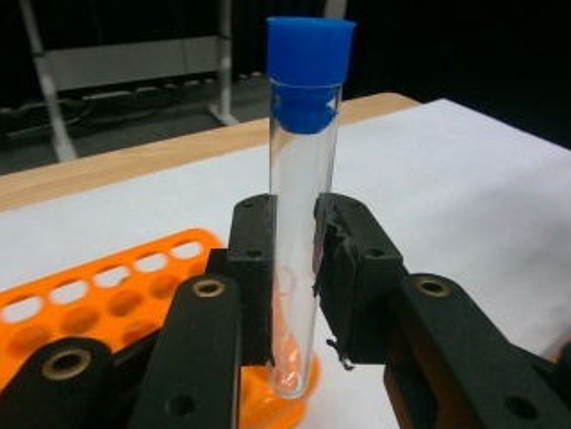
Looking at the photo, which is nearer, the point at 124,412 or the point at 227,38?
the point at 124,412

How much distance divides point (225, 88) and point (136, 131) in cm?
45.8

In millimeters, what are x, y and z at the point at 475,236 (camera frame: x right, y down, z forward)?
(167, 20, 352)

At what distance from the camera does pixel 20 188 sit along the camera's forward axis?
36.4cm

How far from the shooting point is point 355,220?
0.09 meters

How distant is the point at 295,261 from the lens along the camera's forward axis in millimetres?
81

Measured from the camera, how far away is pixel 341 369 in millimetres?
232

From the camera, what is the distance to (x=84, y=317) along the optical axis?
0.18 metres

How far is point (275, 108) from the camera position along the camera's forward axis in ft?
0.22

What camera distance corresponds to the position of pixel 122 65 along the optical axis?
60.49 inches

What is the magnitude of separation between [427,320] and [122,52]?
1729 mm

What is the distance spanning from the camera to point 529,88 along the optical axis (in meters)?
0.96

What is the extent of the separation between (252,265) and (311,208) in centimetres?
1.6

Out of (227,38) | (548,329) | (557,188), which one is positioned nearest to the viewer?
(548,329)

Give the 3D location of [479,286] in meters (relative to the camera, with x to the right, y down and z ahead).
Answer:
(0.146, 0.055, 0.302)

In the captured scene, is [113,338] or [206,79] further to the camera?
[206,79]

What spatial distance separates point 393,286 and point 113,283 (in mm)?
180
